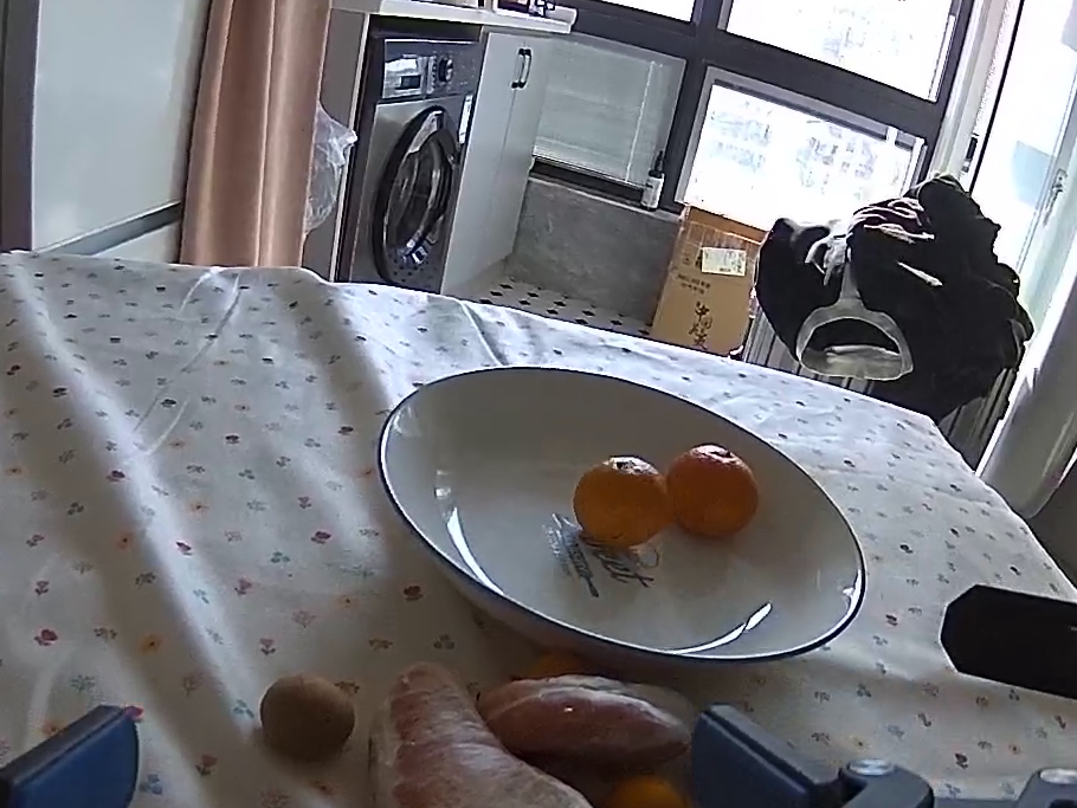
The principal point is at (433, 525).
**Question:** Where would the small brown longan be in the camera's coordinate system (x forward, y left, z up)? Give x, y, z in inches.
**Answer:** (9.9, 1.3, -2.4)

